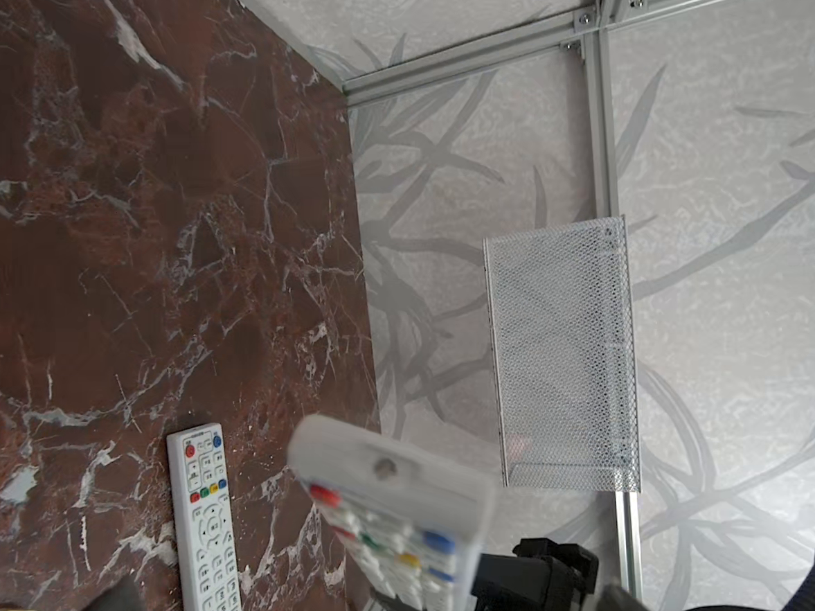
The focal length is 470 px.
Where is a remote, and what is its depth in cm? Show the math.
Location: (202, 508)
Edge pixels: (178, 563), (236, 557)
Span in the image = √((236 - 178)² + (563 - 557)²) = 58 px
Physical span ≈ 4.7 cm
Distance from the camera = focal length × physical span / span in the image = 470 × 4.7 / 58 = 38.1 cm
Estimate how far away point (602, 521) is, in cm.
75.3
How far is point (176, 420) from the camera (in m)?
0.360
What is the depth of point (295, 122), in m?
0.570
